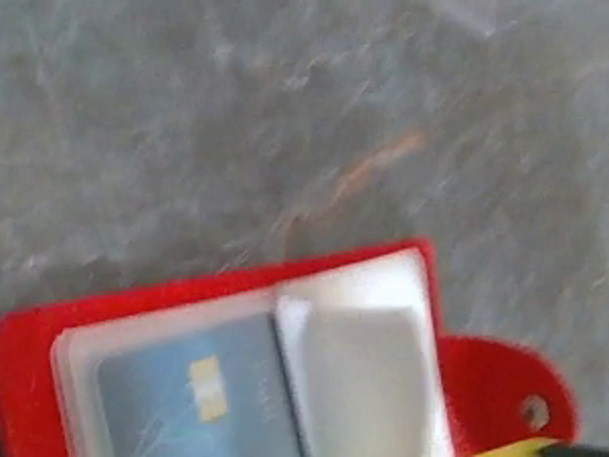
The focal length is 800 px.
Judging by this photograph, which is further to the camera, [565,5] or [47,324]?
[565,5]

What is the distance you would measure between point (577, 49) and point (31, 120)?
306 mm

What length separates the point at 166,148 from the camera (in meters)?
0.16

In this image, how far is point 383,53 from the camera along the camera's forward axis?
23.7cm

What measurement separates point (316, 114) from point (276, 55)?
0.064ft

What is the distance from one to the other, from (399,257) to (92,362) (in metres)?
0.11

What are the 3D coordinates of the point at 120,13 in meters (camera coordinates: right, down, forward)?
(-0.036, -0.042, 0.154)

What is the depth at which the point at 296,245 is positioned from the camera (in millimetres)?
193

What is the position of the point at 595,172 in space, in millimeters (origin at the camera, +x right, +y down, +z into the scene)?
(130, -25, 386)

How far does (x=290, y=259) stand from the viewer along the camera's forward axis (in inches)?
7.49

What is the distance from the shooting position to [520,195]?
0.31 metres

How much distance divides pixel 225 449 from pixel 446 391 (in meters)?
0.11

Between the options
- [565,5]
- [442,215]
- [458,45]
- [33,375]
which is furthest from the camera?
[565,5]

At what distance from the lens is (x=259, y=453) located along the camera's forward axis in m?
0.15

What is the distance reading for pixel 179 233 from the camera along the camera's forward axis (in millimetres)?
161

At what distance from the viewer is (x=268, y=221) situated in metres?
0.18

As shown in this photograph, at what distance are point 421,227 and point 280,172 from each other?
0.07 m

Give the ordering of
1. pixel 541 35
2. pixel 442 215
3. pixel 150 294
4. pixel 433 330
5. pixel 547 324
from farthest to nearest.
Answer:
1. pixel 541 35
2. pixel 547 324
3. pixel 442 215
4. pixel 433 330
5. pixel 150 294

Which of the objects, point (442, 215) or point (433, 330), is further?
point (442, 215)

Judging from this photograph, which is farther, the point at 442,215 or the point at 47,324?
the point at 442,215

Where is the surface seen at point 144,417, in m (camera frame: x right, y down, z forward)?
(-0.027, 0.032, 0.129)

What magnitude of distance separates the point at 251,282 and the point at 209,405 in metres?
0.03

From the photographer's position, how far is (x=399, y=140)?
0.787 ft
